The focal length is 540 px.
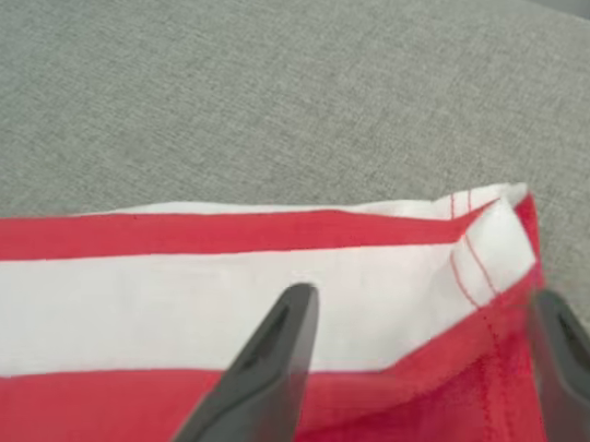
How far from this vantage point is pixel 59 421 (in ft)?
0.45

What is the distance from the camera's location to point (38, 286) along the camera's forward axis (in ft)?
0.55

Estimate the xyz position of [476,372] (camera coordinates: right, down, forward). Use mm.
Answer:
(43, 37, 122)

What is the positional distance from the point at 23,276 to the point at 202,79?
3.39 inches

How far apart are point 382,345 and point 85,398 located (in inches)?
2.88

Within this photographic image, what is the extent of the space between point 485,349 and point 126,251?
104mm

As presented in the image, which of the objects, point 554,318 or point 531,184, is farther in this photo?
point 531,184

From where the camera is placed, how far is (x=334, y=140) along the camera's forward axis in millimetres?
177

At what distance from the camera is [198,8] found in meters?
0.23

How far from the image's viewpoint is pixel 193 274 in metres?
0.16

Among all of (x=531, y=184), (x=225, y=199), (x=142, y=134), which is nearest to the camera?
(x=531, y=184)

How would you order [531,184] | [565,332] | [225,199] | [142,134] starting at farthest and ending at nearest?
[142,134] → [225,199] → [531,184] → [565,332]

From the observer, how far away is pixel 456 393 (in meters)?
0.12

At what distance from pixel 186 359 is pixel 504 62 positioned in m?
0.14

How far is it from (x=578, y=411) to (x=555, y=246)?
81mm

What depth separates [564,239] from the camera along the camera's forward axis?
140 millimetres

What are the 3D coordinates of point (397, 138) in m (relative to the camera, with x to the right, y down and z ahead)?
(0.032, -0.027, 0.172)

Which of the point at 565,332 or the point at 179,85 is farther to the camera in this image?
the point at 179,85

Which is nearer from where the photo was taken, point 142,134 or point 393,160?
point 393,160

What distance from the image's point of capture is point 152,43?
221mm

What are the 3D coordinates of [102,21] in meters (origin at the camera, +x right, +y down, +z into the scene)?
(-0.071, -0.076, 0.235)

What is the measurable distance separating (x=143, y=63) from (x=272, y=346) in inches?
6.11

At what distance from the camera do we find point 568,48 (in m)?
0.18
